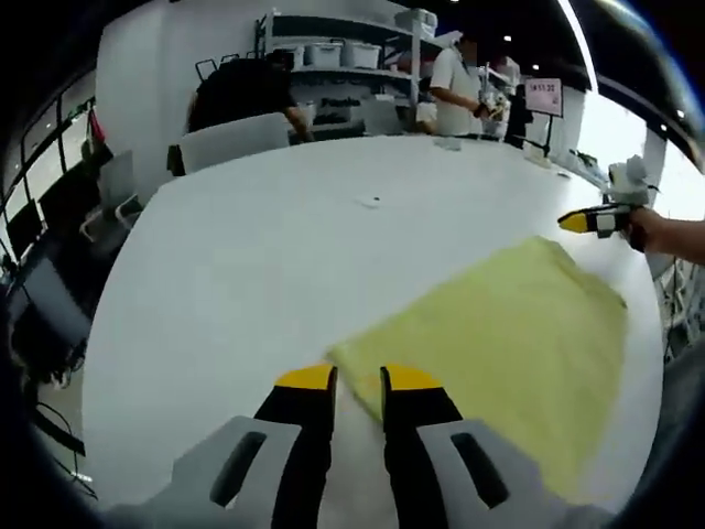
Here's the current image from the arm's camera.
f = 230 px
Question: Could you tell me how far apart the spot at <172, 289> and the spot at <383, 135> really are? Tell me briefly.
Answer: Taking depth into account, the spot at <172, 289> and the spot at <383, 135> are 228.6 centimetres apart.

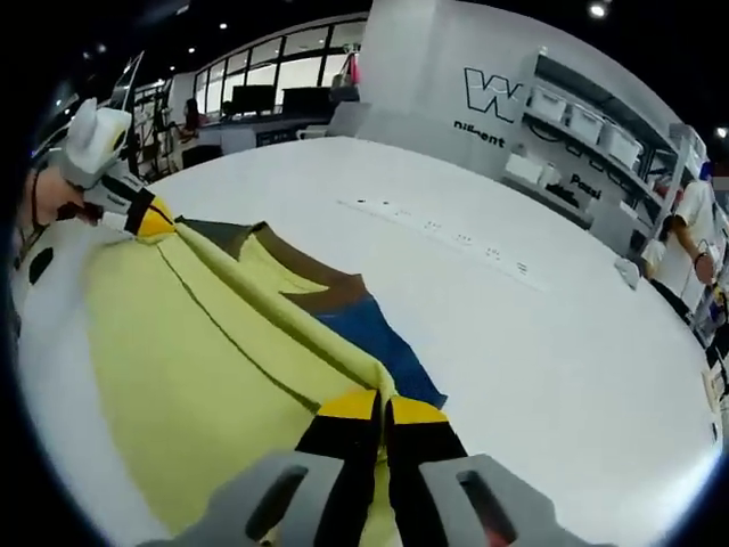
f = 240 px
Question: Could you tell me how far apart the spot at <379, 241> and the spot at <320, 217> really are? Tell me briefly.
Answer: Taking depth into account, the spot at <379, 241> and the spot at <320, 217> are 9.4 centimetres apart.

